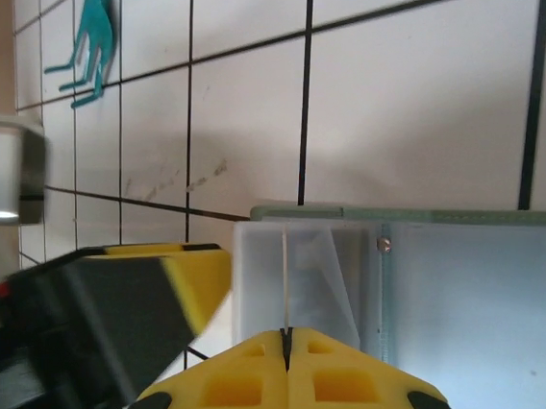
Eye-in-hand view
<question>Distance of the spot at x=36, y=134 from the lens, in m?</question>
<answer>0.170 meters</answer>
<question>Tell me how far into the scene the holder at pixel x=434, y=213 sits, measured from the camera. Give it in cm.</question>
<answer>15.2 centimeters</answer>
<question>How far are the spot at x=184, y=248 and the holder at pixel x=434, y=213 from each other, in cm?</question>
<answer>12.7 centimeters</answer>
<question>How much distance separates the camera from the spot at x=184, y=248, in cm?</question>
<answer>20.6 centimeters</answer>
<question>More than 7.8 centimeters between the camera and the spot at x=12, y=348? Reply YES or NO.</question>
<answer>YES</answer>
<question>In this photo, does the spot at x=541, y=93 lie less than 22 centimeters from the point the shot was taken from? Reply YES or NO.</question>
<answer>YES</answer>
